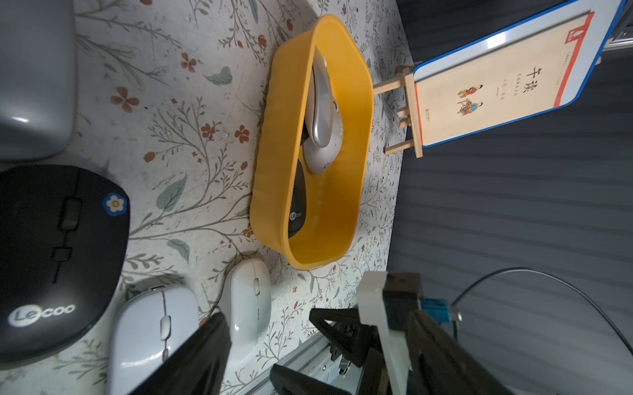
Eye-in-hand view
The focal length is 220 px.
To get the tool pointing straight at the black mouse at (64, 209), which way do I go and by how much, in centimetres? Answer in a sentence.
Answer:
Before approaching the black mouse at (64, 209), the arm must first move 12.7 centimetres to the left and 3.3 centimetres up.
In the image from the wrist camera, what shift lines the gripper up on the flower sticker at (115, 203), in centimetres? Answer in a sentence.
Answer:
The end effector points straight at the flower sticker at (115, 203) after shifting 12.0 centimetres to the left and 2.5 centimetres up.
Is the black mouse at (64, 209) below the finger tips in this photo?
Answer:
No.
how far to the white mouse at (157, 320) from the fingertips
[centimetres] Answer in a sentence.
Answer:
Measured at the fingertips, my distance to the white mouse at (157, 320) is 13.0 centimetres.
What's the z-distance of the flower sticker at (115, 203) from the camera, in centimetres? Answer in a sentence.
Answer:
The photo places the flower sticker at (115, 203) at a depth of 13.3 centimetres.
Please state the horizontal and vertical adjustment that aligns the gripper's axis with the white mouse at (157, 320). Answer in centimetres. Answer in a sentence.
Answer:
Move the gripper 11.1 centimetres to the left and 5.4 centimetres down.
